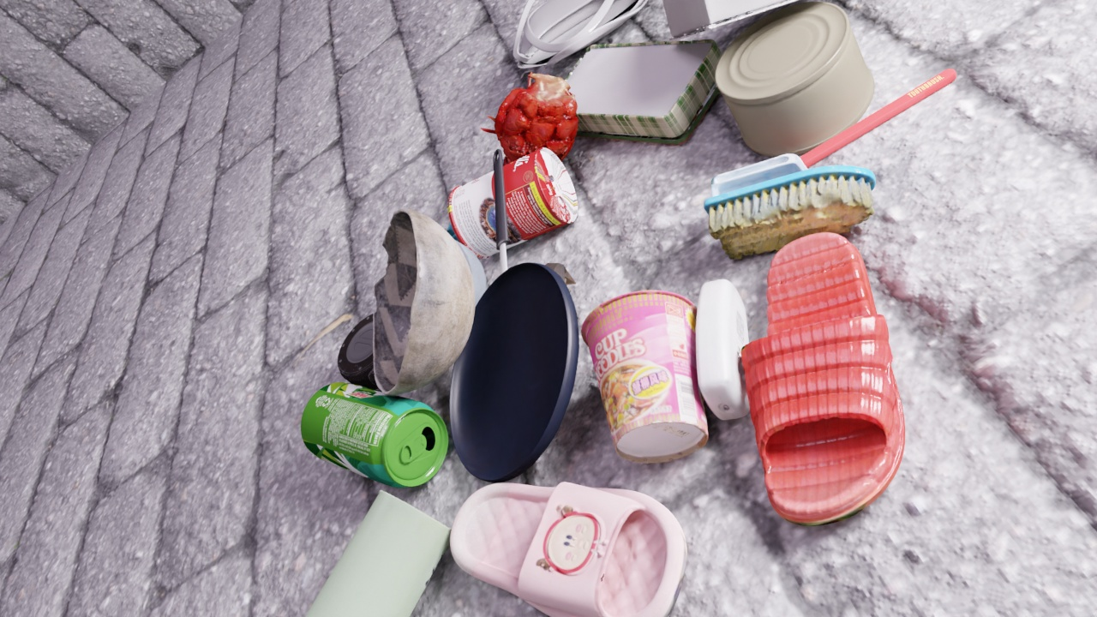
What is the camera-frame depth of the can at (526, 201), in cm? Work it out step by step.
Edges: (449, 230), (571, 178)
Real span across the line of sight ≈ 14.6 cm
Span in pixels = √((571 − 449)² + (230 − 178)²) = 133 px
Focal length ≈ 790 px
Depth = focal length × real span ÷ span in pixels = 790 × 14.6 ÷ 133 = 86.7 cm
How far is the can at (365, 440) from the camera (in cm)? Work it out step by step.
Edges: (303, 410), (445, 458)
Real span across the line of sight ≈ 14.7 cm
Span in pixels = √((445 − 303)² + (458 − 410)²) = 150 px
Depth = focal length × real span ÷ span in pixels = 790 × 14.7 ÷ 150 = 77.4 cm
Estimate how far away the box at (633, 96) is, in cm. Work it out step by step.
Edges: (570, 89), (715, 82)
Real span across the line of sight ≈ 16.6 cm
Span in pixels = √((715 − 570)² + (89 − 82)²) = 145 px
Depth = focal length × real span ÷ span in pixels = 790 × 16.6 ÷ 145 = 90.4 cm
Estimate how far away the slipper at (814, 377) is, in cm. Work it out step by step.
Edges: (794, 241), (845, 516)
Real span across the line of sight ≈ 20.0 cm
Span in pixels = √((845 − 794)² + (516 − 241)²) = 280 px
Depth = focal length × real span ÷ span in pixels = 790 × 20.0 ÷ 280 = 56.4 cm
